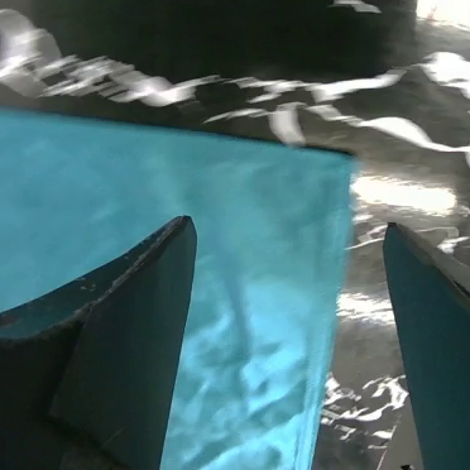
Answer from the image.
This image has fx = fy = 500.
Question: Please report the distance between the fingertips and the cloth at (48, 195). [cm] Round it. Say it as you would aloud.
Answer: twelve centimetres

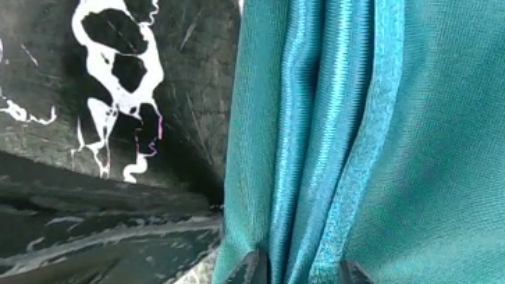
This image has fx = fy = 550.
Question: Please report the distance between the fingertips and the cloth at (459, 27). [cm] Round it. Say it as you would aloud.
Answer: seven centimetres

